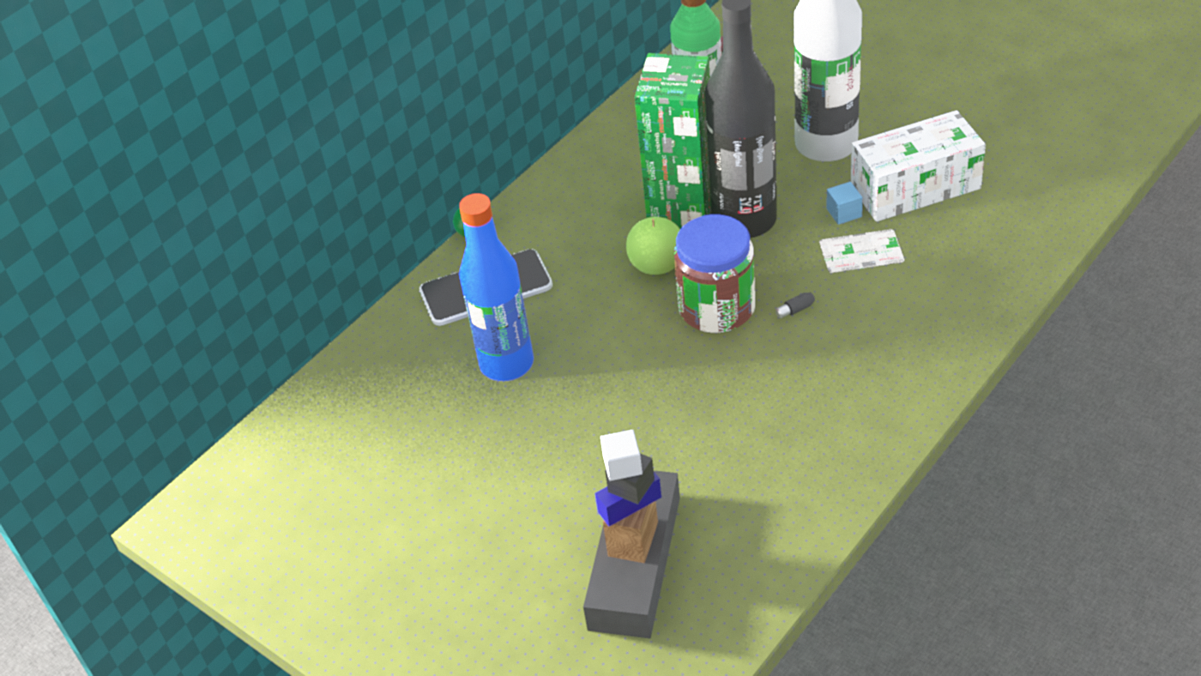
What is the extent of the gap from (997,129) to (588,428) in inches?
25.83

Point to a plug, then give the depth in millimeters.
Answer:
[795,304], 1754 millimeters

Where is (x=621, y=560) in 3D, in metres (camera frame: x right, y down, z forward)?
(0.020, 0.210, 1.513)

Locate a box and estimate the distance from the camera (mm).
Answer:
(917, 165), 1811 mm

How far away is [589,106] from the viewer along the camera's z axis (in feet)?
8.416

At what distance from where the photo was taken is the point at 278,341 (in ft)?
7.172

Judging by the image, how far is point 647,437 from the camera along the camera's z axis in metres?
1.665

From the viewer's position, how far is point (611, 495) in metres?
1.463

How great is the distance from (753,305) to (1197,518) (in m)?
1.262

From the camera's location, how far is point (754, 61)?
1704mm

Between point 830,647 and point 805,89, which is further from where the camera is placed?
point 830,647

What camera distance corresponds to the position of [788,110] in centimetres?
200.3

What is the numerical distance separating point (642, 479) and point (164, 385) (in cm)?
84.5

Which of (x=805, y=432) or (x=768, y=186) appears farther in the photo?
(x=768, y=186)

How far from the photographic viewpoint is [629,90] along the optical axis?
2.060m

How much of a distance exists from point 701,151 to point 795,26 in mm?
190

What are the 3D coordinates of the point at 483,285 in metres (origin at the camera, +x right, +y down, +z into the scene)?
(-0.119, -0.054, 1.634)

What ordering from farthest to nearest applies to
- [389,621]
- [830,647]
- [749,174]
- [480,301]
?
[830,647], [749,174], [480,301], [389,621]

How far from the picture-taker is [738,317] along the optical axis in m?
1.741
